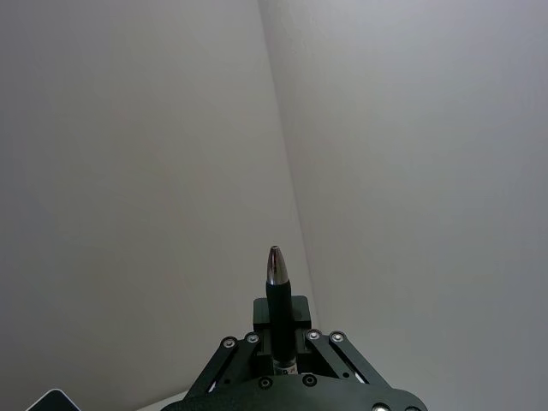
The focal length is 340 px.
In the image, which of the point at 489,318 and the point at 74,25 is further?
the point at 74,25

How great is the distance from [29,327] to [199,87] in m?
0.589

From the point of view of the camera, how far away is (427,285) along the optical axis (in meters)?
0.465

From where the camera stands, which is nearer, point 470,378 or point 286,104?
point 470,378

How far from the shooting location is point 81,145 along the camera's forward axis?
652mm

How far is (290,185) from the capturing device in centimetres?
83.1

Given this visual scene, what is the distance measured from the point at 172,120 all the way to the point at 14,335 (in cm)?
52.0

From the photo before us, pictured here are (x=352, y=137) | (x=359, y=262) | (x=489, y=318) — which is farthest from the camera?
(x=359, y=262)

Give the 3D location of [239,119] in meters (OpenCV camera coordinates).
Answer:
(-0.074, -0.196, 0.767)

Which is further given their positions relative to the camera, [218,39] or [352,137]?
[218,39]

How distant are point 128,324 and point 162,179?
12.59 inches

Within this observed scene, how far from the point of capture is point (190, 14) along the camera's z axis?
705mm

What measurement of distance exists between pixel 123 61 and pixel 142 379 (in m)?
0.680

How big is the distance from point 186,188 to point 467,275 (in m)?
0.552

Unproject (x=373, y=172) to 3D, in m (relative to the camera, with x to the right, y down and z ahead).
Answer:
(0.155, -0.051, 0.513)

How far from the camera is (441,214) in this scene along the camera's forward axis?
408 mm

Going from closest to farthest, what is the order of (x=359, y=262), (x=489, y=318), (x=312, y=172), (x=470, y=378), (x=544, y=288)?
(x=544, y=288) → (x=489, y=318) → (x=470, y=378) → (x=359, y=262) → (x=312, y=172)

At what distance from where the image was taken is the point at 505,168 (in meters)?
0.317

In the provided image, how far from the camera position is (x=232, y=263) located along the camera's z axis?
0.795m

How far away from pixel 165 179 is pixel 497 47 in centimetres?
60.5

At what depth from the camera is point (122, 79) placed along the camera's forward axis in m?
0.667

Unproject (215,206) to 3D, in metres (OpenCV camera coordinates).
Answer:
(-0.128, 0.002, 0.764)

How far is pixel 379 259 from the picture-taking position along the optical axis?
0.561m
